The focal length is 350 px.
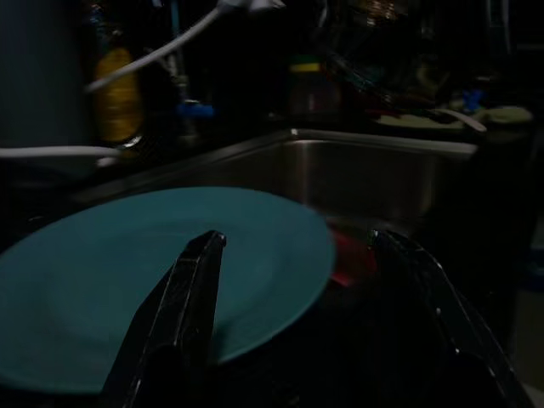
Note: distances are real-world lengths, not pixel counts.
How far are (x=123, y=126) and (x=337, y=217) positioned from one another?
0.450 m

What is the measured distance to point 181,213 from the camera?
0.993 ft

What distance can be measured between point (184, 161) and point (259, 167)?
169 millimetres

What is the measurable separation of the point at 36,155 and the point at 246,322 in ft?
1.093

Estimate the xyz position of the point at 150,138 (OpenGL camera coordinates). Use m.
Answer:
(-0.207, 0.101, -0.577)

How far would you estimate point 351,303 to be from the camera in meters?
0.187

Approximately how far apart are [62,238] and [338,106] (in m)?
0.760

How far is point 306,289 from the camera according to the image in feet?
0.599

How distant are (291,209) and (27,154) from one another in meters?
0.300

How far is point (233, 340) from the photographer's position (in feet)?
0.515

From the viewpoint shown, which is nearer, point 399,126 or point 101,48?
point 101,48

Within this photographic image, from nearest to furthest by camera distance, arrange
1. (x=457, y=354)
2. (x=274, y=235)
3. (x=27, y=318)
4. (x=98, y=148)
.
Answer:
(x=457, y=354)
(x=27, y=318)
(x=274, y=235)
(x=98, y=148)

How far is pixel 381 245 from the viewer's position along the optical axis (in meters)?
0.104

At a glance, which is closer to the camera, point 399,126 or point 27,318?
point 27,318

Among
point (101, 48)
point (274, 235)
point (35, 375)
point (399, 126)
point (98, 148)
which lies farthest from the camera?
point (399, 126)

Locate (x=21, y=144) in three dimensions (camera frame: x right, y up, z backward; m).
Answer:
(-0.282, 0.060, -0.387)

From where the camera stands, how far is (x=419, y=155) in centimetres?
64.2

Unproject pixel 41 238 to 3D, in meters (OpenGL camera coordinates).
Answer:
(-0.165, -0.028, -0.244)

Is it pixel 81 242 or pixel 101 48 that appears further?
pixel 101 48

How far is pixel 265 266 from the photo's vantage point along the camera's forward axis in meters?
0.221

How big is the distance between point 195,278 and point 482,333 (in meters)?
0.062

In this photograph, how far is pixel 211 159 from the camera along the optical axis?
0.605 m

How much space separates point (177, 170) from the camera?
555 millimetres
